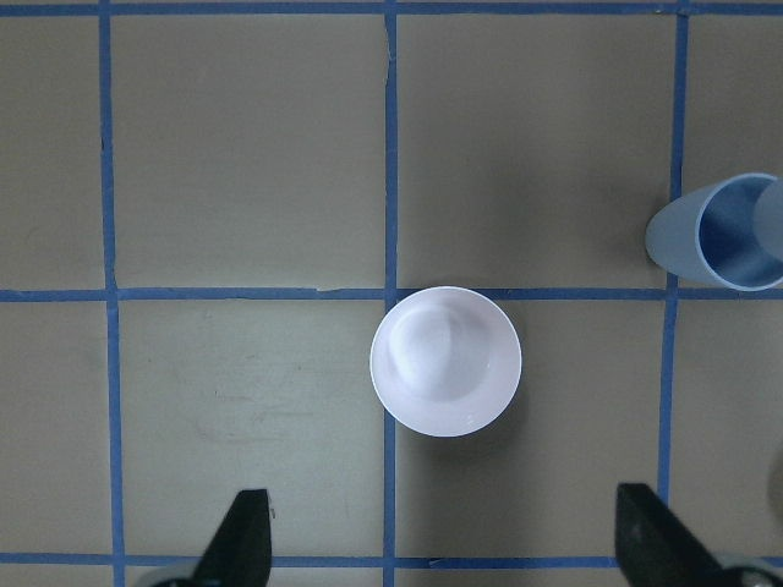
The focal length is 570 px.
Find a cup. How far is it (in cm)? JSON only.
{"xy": [727, 219], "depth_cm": 44.8}
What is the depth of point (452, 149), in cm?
48.0
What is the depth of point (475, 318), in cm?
47.5
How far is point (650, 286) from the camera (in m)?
0.487
